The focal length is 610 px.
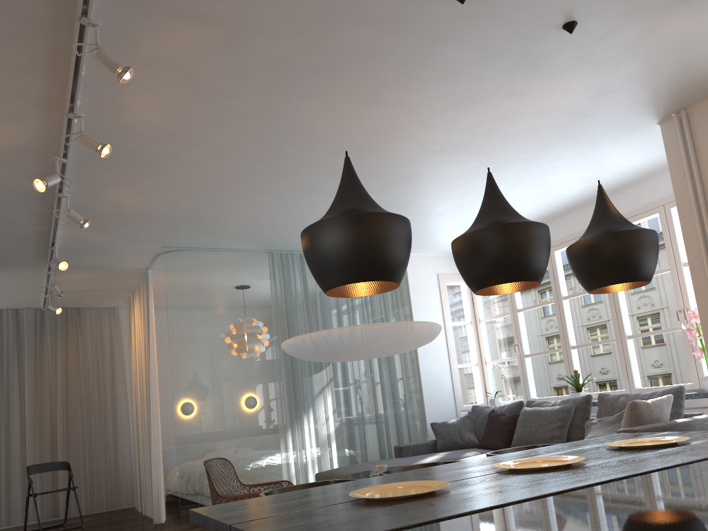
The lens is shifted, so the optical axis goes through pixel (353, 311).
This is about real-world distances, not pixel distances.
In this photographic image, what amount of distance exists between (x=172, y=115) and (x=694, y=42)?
9.81 feet

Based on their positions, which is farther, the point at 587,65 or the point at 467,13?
the point at 587,65

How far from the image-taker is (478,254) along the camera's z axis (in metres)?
2.45

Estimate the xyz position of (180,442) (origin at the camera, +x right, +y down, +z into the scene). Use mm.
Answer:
(-1643, 1240, 5802)

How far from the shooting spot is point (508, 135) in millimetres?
4385

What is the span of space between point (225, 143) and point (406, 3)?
1.64 m

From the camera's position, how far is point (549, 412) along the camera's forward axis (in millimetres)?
5694

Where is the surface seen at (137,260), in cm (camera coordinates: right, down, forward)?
(-229, -54, 645)

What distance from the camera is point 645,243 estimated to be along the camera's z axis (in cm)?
274

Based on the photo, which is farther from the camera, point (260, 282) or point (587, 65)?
point (260, 282)

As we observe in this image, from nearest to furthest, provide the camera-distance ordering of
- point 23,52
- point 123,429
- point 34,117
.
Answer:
point 23,52
point 34,117
point 123,429

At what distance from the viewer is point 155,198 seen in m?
4.81

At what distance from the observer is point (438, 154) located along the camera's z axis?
15.0 feet

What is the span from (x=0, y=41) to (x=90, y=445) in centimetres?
649

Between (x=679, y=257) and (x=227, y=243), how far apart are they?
4237 mm

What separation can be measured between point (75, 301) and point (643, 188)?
684 cm

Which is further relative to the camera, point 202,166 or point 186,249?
point 186,249

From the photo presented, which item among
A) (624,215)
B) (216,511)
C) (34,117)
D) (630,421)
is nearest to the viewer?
(216,511)

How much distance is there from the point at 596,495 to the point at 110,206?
494 centimetres

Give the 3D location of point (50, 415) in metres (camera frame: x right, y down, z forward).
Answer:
(-3.96, 1.35, 7.98)

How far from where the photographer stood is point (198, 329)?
6.09 m

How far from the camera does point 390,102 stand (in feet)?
12.2

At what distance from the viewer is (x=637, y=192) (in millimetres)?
5704
